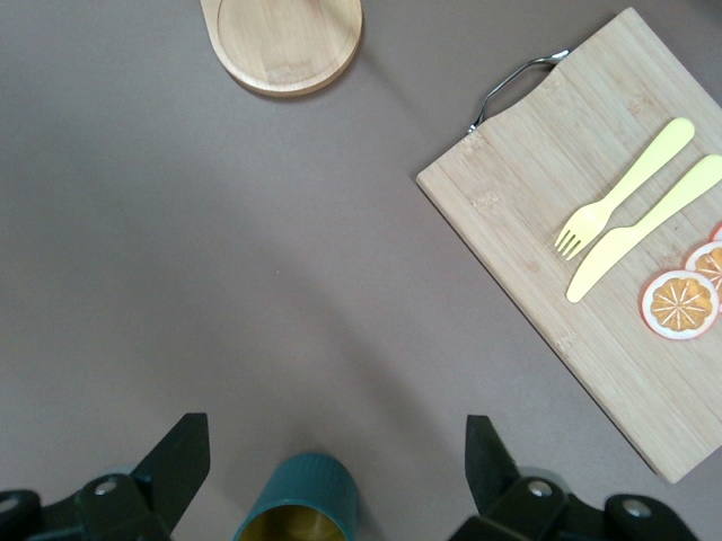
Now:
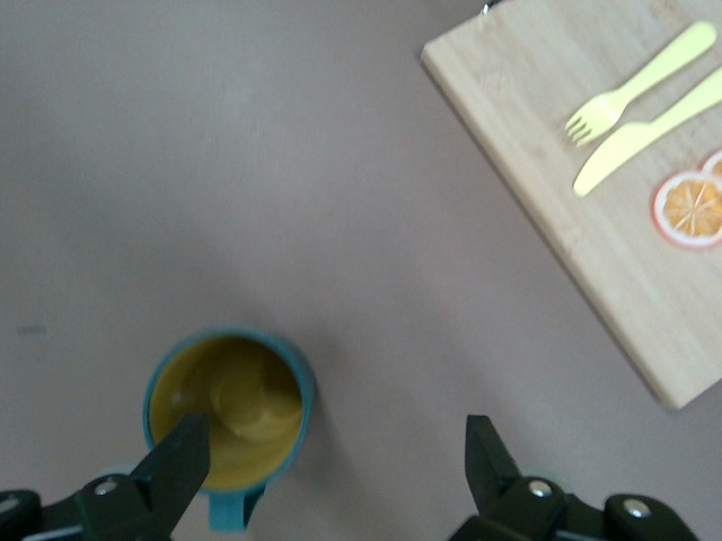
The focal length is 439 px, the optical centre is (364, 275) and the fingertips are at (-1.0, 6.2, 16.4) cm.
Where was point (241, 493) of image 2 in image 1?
out of view
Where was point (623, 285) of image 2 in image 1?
[616, 381]
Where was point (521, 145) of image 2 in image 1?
[516, 261]
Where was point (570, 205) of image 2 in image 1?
[564, 313]
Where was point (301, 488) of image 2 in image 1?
out of view
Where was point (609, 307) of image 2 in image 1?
[605, 401]
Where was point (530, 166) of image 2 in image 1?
[525, 280]
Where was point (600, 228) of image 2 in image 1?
[593, 330]
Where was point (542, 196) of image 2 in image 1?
[538, 308]
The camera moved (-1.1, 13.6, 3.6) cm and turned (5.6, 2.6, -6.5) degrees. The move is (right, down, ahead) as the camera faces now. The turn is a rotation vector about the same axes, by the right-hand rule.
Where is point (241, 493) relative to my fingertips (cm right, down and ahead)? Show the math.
Same point in image 1: out of view, so can't triangulate
Depth ≈ 21.8 cm
Right of the camera ≈ -6.2 cm
Down from the camera ≈ 11.0 cm
From the fingertips = (right, down, depth) − fingertips = (-6.2, 11.0, 21.8) − (-1.0, 6.2, 16.4) = (-5.2, 4.8, 5.4) cm
Between the fingers? no
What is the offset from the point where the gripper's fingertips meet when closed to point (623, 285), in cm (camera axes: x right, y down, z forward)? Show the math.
Same point in image 1: (616, 381)
Lens distortion: small
Corrected for the turn = (616, 381) rotated by (-5.6, -2.6, 6.5) degrees = (582, 452)
Shift in y = 452 − 285 = 167 px
Pixels from centre = 452 − 275 = 177 px
Depth = (focal length × move down − pixels from centre × move ahead) / shift = (439 × 13.6 − 177 × 3.6) / 167 = (5970.4 − 637.2) / 167 = 5333.2 / 167 = 31.9 cm
Right of the camera ≈ 19.0 cm
Down from the camera ≈ 0.8 cm
From the fingertips = (right, down, depth) − fingertips = (19.0, 0.8, 31.9) − (-1.0, 6.2, 16.4) = (20.0, -5.4, 15.5) cm
Between the fingers? no
